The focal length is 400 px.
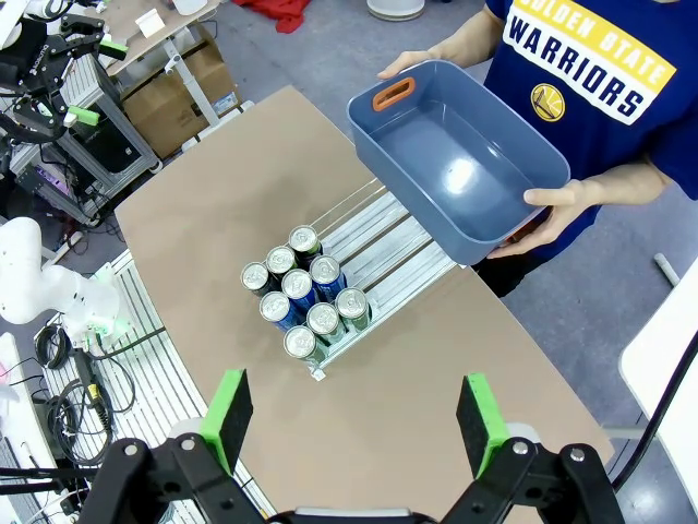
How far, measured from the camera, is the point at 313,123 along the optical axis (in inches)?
36.98

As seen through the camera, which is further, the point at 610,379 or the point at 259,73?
the point at 259,73

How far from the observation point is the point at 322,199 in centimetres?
86.3

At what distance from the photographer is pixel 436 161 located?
582 mm

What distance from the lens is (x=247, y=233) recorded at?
85.8cm

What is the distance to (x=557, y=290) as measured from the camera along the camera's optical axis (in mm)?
1623

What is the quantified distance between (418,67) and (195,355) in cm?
69.2

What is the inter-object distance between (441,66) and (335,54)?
192.2cm

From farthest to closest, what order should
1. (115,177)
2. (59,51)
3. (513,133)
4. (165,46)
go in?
(115,177) → (165,46) → (513,133) → (59,51)

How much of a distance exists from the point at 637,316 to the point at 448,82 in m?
1.655

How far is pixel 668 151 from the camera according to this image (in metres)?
0.418

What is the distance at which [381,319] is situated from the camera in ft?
2.469

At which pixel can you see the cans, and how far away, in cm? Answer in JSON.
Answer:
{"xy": [307, 306], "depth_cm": 67.3}

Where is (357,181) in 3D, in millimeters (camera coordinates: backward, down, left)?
(-868, -200, -21)

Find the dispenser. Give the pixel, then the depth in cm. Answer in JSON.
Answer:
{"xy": [397, 250], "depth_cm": 79.5}

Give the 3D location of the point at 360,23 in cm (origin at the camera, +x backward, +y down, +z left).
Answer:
(-224.3, -163.3, -8.3)

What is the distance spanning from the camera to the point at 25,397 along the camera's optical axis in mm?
875

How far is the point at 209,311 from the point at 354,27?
2226 millimetres

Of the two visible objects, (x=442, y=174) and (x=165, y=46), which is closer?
(x=442, y=174)
